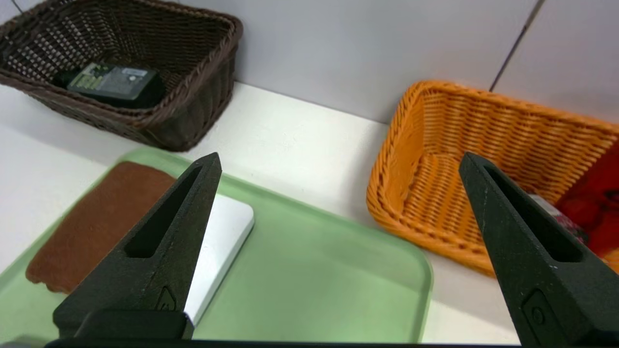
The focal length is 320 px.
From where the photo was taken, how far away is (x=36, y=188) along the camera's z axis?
0.370m

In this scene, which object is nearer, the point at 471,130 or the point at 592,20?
the point at 592,20

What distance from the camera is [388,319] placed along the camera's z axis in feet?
0.923

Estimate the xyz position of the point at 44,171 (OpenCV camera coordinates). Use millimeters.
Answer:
(-332, -8, 386)

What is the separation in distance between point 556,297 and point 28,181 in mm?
502

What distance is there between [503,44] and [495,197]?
0.867ft

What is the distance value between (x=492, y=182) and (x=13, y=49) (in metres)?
0.559

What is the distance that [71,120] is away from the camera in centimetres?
44.6

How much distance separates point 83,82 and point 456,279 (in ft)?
1.672

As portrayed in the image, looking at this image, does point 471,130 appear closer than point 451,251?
No

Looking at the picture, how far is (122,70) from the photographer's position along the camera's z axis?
16.73 inches

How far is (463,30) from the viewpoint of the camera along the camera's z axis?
301 millimetres

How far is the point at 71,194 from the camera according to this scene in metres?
0.366

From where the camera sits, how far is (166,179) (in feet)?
1.043

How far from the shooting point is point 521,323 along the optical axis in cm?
8.6

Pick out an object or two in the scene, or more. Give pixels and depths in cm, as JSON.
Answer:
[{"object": "red can", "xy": [596, 198], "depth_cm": 23.4}]

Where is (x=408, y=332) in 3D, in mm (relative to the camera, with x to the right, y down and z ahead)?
(84, 135, 274)

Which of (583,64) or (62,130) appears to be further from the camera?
(62,130)
